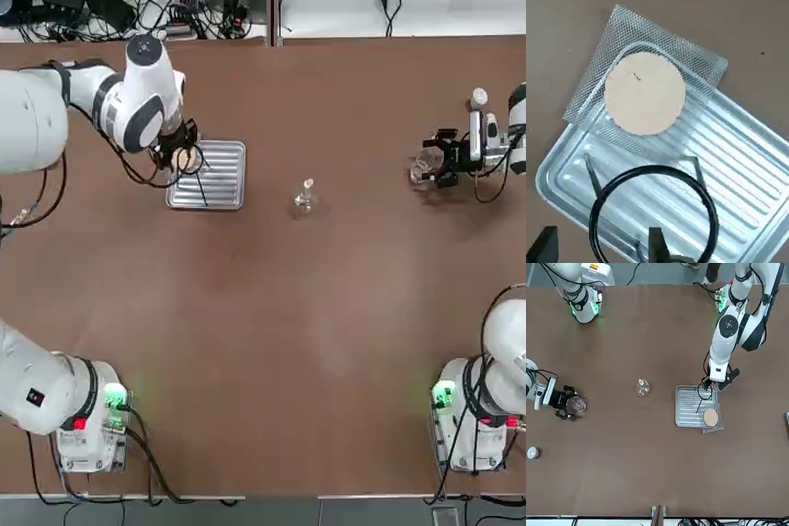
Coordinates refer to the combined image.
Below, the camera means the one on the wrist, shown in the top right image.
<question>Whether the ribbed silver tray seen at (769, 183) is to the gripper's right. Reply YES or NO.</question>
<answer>YES</answer>
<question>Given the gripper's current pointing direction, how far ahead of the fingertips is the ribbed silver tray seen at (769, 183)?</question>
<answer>~13.9 cm</answer>
